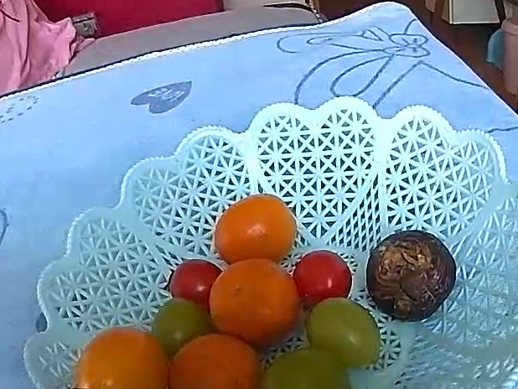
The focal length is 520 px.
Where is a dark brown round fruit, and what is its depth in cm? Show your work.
Location: (411, 267)
Edge pixels: (366, 276), (455, 276)
Size in pixels = 455 - 366 = 89 px
True size: about 3.8 cm
Distance from the camera = focal length * true size / size in pixels = 520 * 3.8 / 89 = 22.2 cm
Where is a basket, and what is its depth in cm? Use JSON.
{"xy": [359, 177], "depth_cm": 27.0}
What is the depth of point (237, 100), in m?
0.43
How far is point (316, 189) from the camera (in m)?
0.28
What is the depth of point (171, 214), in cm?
27.3
